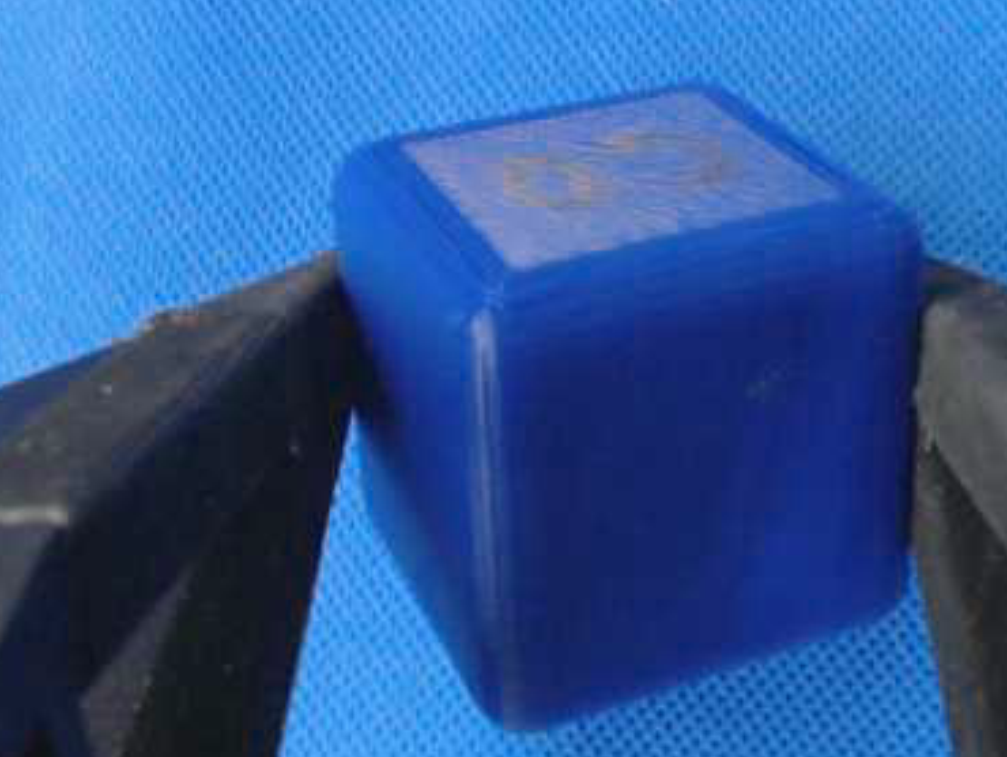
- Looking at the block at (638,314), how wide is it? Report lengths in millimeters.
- Around 47 millimeters.
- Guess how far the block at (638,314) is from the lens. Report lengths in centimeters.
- Around 12.2 centimeters.
